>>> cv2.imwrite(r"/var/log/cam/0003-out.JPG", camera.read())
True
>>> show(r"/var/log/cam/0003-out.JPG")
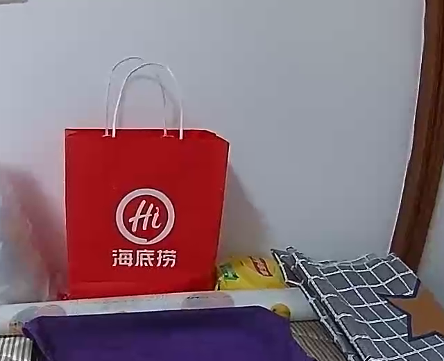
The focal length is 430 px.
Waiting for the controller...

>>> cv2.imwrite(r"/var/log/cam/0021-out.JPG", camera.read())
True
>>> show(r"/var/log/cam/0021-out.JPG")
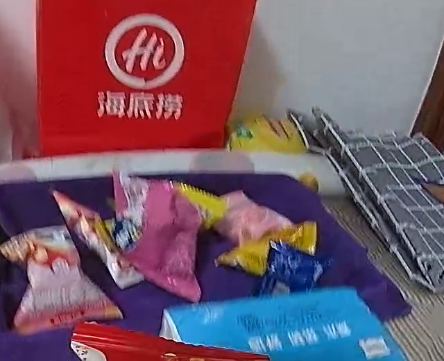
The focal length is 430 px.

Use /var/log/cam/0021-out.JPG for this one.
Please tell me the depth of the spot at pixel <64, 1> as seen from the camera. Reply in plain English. Measured from the camera, the spot at pixel <64, 1> is 390mm away.
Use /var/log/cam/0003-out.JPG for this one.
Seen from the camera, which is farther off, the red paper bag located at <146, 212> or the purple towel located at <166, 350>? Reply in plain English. As for the red paper bag located at <146, 212> and the purple towel located at <166, 350>, the farther away is the red paper bag.
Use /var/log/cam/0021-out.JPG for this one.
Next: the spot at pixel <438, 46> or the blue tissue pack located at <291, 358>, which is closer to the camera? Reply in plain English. The nearer to the camera, of the spot at pixel <438, 46> and the blue tissue pack located at <291, 358>, is the blue tissue pack located at <291, 358>.
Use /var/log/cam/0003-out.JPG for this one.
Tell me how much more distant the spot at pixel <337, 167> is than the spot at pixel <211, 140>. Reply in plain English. The front-to-back separation from the spot at pixel <211, 140> back to the spot at pixel <337, 167> is 213mm.
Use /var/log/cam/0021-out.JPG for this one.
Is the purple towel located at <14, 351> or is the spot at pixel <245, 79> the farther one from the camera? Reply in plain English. Looking at the purple towel located at <14, 351> and the spot at pixel <245, 79>, the one further back is the spot at pixel <245, 79>.
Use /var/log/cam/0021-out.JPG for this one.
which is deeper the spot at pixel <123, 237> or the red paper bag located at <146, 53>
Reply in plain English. Between the spot at pixel <123, 237> and the red paper bag located at <146, 53>, the object deeper in the scene is the red paper bag located at <146, 53>.
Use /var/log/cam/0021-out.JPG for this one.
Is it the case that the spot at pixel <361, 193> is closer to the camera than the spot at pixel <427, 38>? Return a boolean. True
